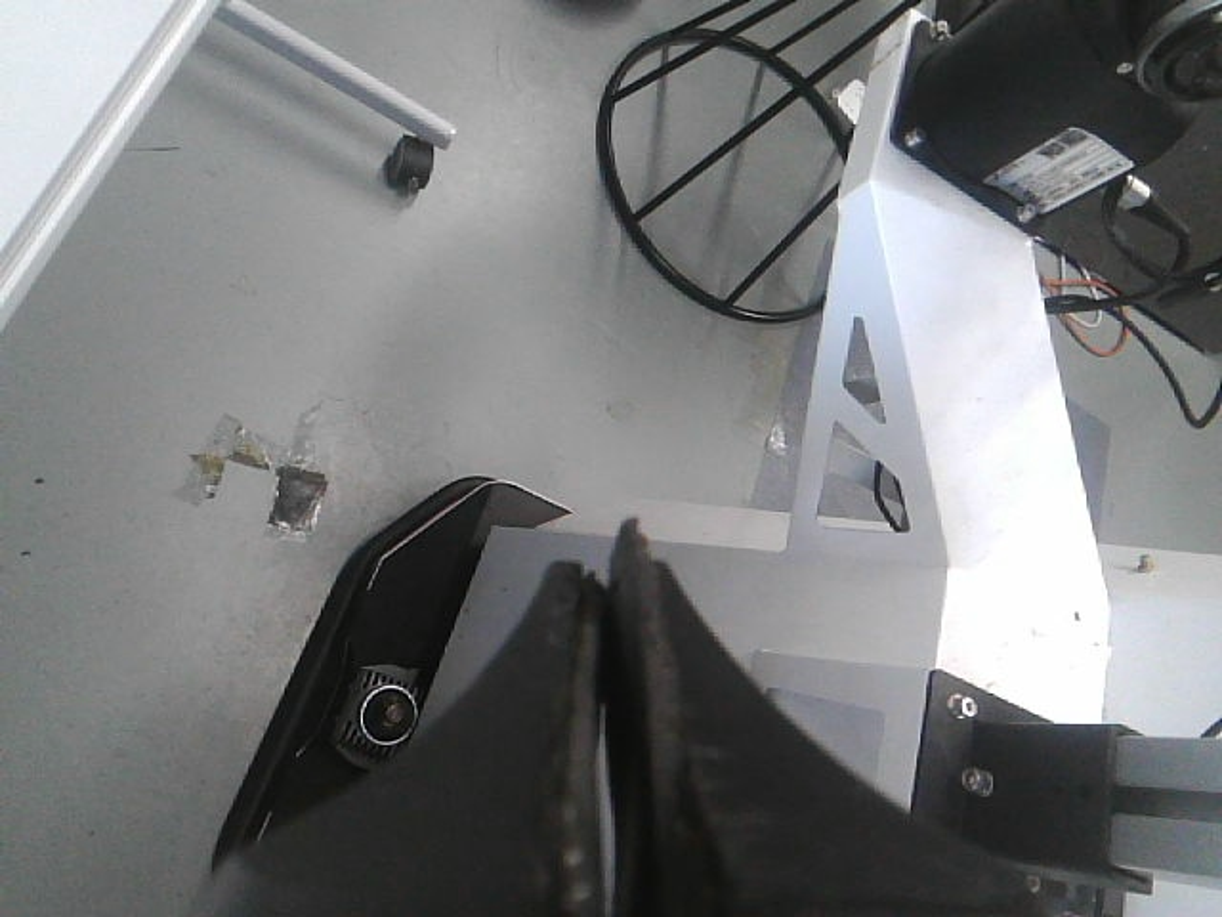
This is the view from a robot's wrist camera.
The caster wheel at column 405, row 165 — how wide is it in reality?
5.1 centimetres
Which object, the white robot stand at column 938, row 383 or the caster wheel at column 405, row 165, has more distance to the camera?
the caster wheel
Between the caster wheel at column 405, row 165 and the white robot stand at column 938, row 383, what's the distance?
74.1 centimetres
